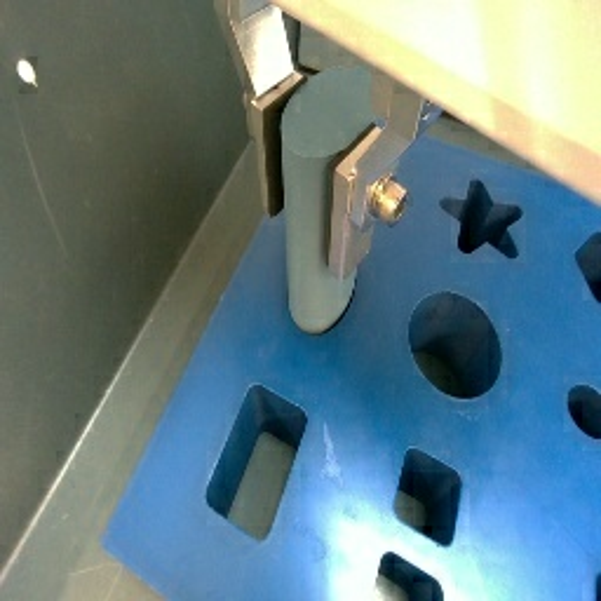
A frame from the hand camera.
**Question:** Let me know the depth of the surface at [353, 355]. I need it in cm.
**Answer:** 17.0 cm.

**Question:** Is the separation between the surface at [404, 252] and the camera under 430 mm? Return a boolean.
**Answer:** True

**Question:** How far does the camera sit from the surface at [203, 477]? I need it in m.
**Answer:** 0.148 m.

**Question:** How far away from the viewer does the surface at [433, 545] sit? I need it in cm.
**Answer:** 13.6 cm.

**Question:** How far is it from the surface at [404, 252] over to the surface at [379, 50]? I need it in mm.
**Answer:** 129 mm.

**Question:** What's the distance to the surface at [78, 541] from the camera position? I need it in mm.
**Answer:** 184 mm.

